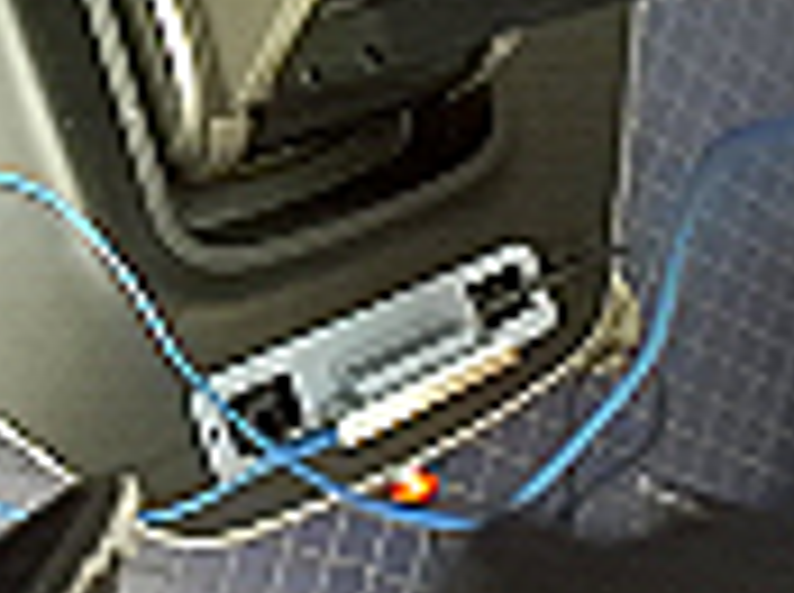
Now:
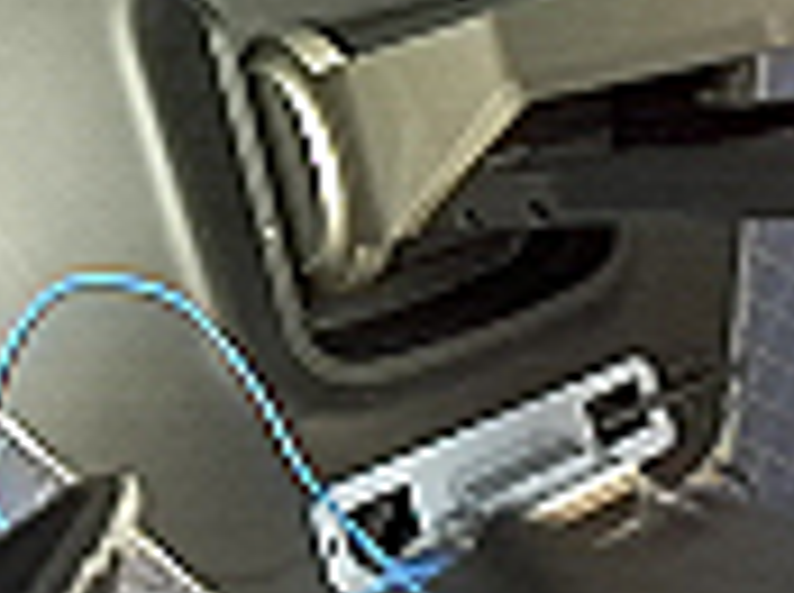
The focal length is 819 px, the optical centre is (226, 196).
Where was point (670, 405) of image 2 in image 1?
[551, 287]
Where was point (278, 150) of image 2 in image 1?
[134, 32]
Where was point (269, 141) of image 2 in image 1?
[123, 20]
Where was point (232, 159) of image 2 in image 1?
[88, 40]
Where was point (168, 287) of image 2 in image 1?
[29, 178]
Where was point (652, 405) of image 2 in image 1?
[533, 288]
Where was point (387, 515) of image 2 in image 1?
[268, 402]
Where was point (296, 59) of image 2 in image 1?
out of view
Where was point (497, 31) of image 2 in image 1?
out of view
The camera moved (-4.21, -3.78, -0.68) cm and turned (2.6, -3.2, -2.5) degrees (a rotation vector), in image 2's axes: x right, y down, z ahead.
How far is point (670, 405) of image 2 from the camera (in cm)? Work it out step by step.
In image 1: (551, 287)
Lens distortion: small
Corrected for the turn = (551, 287) rotated by (-2.6, 3.2, 2.5) degrees = (602, 343)
Parallax in x = 602 - 670 = -68 px
Pixels from centre = 602 - 226 = 376 px
Depth = (focal length * move right - pixels from centre * move ahead) / parallax = (819 * (-4.21) - 376 * (-0.68)) / (-68) = (-3447.99 - (-255.68)) / (-68) = -3192.31 / (-68) = 46.9 cm
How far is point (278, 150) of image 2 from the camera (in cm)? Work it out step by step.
In image 1: (134, 32)
Lens distortion: small
Corrected for the turn = (134, 32) rotated by (-2.6, 3.2, 2.5) degrees = (187, 68)
Parallax in x = 187 - 278 = -91 px
Pixels from centre = 187 - 226 = -39 px
Depth = (focal length * move right - pixels from centre * move ahead) / parallax = (819 * (-4.21) - (-39) * (-0.68)) / (-91) = (-3447.99 - 26.52) / (-91) = -3474.51 / (-91) = 38.2 cm
